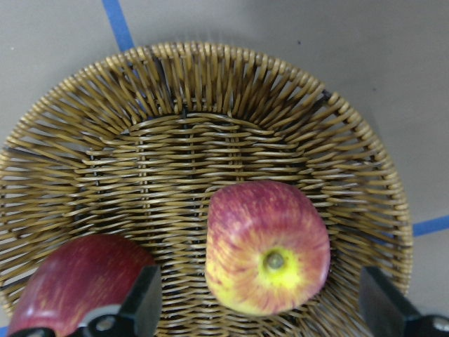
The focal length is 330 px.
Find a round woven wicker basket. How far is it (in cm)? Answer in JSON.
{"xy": [125, 151], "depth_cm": 22.5}
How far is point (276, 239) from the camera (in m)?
0.171
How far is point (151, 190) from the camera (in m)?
0.232
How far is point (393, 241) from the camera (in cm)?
20.3
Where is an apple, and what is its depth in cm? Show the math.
Pixel: (269, 247)
Endpoints: (267, 180), (267, 314)
Size in pixels = 314 - 180 = 134 px
True size ≈ 7.3 cm
Distance = focal length * true size / size in pixels = 330 * 7.3 / 134 = 18.0 cm
